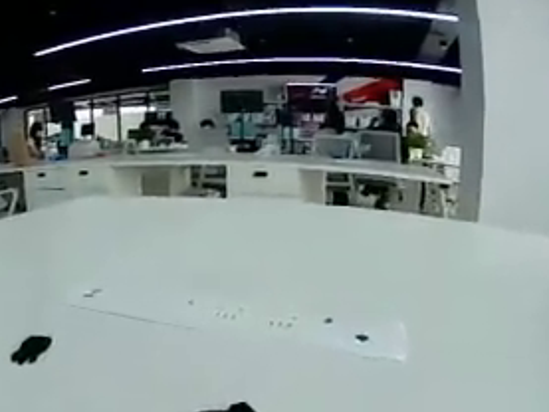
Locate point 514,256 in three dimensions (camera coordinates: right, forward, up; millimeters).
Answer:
(383, 585, -55)

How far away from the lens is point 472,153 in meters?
2.232

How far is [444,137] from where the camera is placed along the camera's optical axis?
5124 millimetres

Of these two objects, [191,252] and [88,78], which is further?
[88,78]

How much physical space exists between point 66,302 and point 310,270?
0.849ft

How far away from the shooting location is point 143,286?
0.391m

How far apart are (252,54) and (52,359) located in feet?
18.139

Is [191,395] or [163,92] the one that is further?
[163,92]

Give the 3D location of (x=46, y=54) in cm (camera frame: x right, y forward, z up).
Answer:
(-284.1, 476.1, 219.1)

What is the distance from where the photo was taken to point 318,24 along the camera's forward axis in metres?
4.882

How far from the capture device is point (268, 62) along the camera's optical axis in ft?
17.567

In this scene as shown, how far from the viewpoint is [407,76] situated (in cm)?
523.0

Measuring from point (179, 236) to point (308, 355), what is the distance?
0.386m

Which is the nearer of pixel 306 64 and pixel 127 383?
pixel 127 383

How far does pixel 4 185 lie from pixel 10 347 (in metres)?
3.446

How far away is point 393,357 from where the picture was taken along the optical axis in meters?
0.268

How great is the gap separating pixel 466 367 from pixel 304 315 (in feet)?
0.455

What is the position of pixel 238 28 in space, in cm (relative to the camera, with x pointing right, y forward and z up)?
(-34.5, 500.7, 227.6)

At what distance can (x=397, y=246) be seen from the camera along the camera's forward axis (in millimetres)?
595

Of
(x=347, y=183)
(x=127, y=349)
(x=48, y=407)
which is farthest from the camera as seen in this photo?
(x=347, y=183)

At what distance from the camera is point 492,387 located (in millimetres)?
230

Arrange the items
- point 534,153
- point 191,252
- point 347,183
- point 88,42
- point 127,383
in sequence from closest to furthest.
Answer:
point 127,383
point 191,252
point 534,153
point 347,183
point 88,42

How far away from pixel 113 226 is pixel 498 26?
7.527ft
